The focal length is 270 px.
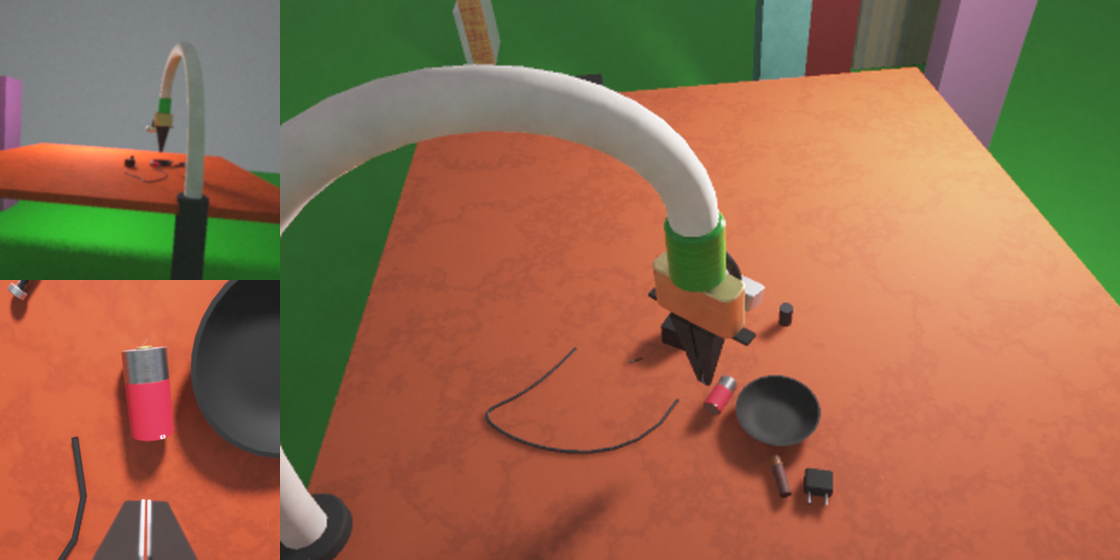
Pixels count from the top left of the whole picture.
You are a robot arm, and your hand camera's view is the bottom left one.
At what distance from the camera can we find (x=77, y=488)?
0.192 meters

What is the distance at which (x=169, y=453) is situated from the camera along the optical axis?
0.601ft

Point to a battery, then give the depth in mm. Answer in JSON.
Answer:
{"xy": [148, 392], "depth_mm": 146}

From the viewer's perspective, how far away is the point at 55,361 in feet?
0.551

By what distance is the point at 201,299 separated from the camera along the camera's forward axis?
157 mm

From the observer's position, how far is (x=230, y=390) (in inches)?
6.53

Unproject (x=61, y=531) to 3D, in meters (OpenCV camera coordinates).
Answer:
(-0.058, 0.082, 0.201)

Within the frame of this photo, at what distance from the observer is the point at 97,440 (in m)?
0.182

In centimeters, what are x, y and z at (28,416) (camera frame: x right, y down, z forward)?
(-7.2, -0.2, 17.8)

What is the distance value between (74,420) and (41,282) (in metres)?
0.083

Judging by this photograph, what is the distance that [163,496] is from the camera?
192mm

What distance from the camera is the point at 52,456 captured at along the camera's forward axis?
0.185 m
